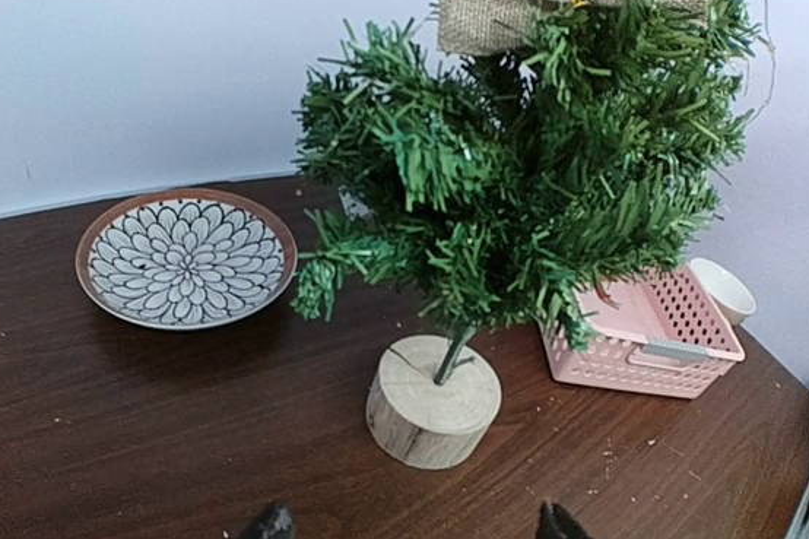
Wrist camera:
Relative to the patterned bowl at (178, 259), the stump is on the right in the image.
The pink perforated basket at (687, 351) is the target; the vertical direction the patterned bowl at (178, 259) needs to travel in the image is down.
Horizontal direction the pink perforated basket at (687, 351) must be moved in the image to align with the gripper: left.
Considering only the image's vertical axis, the way the patterned bowl at (178, 259) lies from the stump is up.
